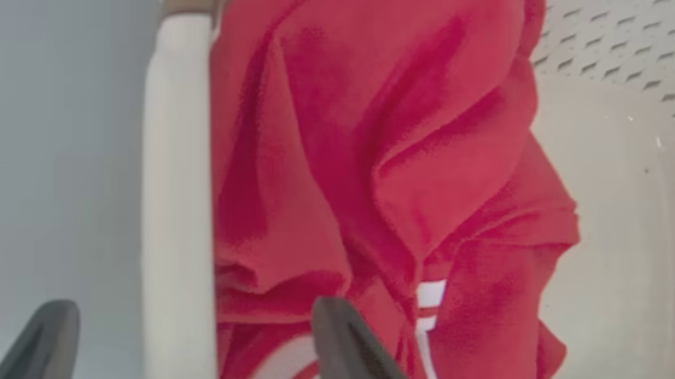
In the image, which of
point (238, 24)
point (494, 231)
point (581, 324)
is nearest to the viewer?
point (238, 24)

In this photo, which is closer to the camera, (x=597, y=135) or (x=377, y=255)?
(x=377, y=255)

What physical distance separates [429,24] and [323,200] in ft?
0.18

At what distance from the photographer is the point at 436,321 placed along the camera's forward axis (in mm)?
196

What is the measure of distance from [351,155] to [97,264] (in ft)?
0.45

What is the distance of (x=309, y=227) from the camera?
0.429 ft

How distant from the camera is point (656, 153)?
317mm

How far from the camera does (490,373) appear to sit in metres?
0.19

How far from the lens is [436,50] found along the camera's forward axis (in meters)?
0.16

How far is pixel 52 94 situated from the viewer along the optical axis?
239 millimetres

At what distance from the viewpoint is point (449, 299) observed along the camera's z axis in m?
0.20

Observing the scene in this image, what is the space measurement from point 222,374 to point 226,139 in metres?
0.06

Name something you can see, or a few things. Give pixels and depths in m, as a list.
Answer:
- garment (401, 151): 0.164 m

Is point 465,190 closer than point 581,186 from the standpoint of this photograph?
Yes

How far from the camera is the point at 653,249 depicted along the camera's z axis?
31.6cm

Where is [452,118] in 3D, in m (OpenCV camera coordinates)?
(0.028, -0.018, 0.163)

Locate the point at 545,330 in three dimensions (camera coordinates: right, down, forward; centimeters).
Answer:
(6.9, 4.8, 21.7)

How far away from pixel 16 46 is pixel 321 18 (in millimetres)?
164
